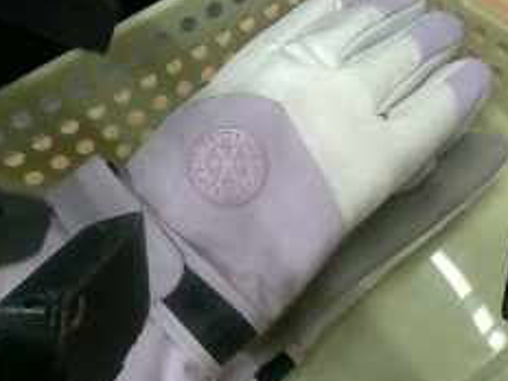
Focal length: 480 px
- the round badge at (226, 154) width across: 3 cm
